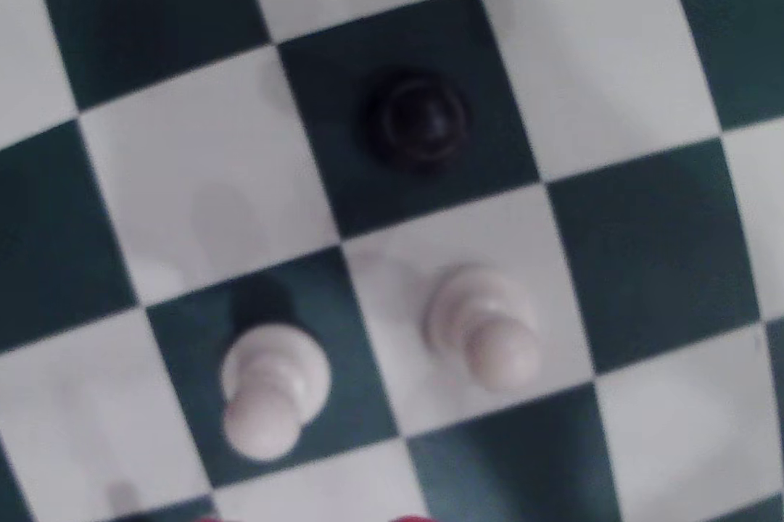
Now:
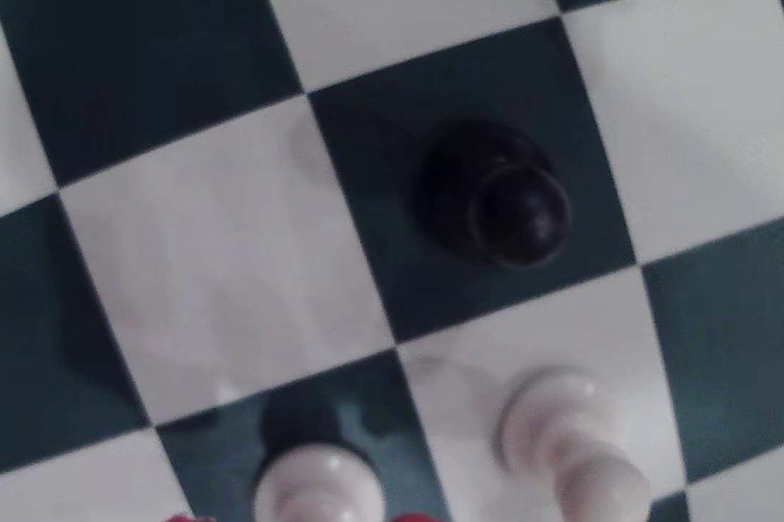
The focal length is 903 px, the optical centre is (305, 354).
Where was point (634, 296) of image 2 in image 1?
[540, 209]
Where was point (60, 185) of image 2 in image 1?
[80, 112]
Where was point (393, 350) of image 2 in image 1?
[338, 246]
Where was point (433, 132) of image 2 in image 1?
[372, 74]
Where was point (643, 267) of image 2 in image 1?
[547, 184]
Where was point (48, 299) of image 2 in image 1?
[65, 202]
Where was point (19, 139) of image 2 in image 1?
[49, 75]
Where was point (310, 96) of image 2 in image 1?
[278, 46]
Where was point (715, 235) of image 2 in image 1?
[610, 161]
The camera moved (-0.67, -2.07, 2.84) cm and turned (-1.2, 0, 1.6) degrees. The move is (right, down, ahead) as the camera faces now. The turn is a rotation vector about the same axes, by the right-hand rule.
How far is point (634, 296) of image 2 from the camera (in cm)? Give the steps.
In image 1: (540, 209)
Lens distortion: too large to triangulate
Estimated depth: about 11.8 cm
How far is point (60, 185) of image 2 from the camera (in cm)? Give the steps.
In image 1: (80, 112)
Lens distortion: too large to triangulate
Estimated depth: about 11.5 cm
